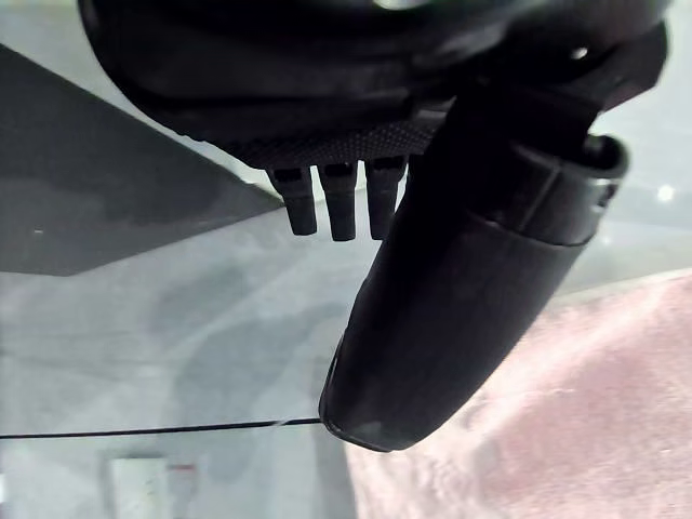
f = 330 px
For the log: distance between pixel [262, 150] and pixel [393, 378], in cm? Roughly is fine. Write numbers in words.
five centimetres
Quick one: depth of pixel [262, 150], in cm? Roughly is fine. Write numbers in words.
seven centimetres
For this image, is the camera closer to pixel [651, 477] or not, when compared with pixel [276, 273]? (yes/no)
yes
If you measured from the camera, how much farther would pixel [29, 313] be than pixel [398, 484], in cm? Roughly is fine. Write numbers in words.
twenty-two centimetres
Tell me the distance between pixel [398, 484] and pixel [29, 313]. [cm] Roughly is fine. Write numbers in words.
fifty-four centimetres
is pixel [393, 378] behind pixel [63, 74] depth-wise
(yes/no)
no
